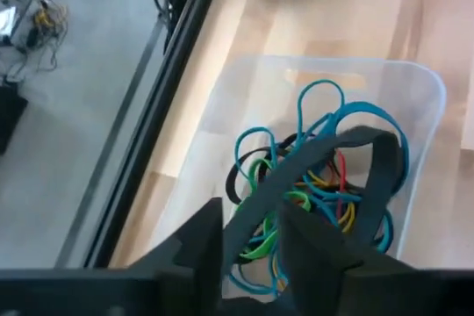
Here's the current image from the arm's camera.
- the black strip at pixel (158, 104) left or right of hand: left
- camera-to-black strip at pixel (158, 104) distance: 32 centimeters
